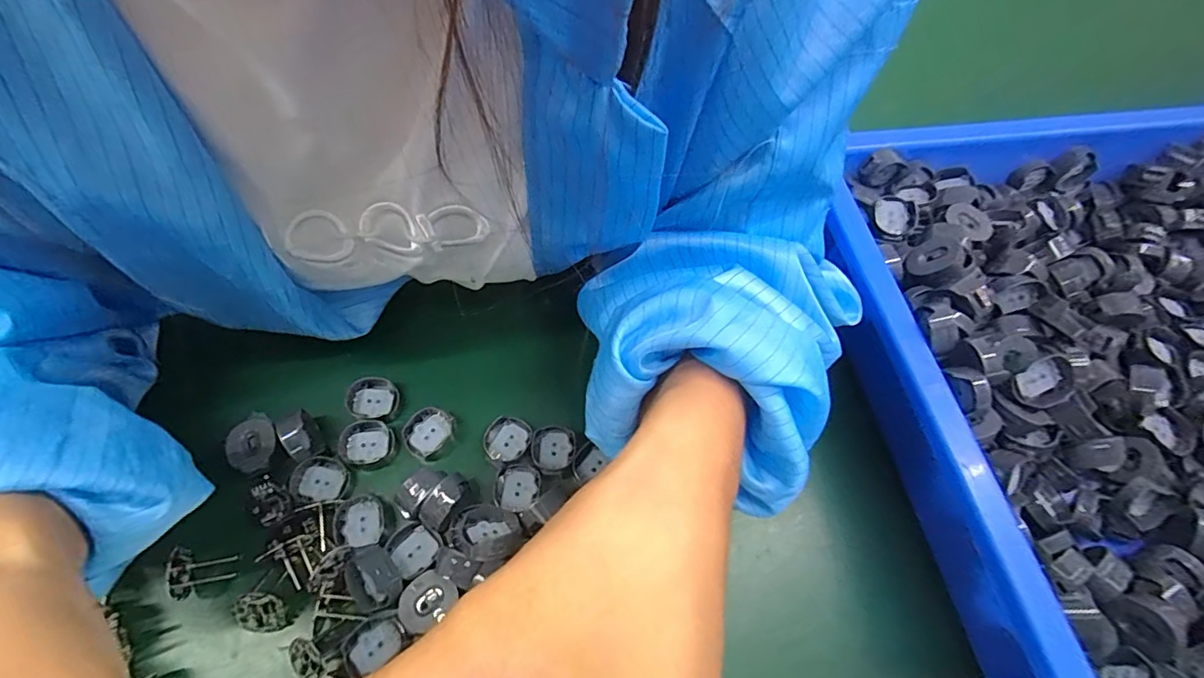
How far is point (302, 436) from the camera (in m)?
0.27
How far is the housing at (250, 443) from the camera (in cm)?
28.6
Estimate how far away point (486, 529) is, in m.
0.26
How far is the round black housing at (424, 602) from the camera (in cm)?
25.5
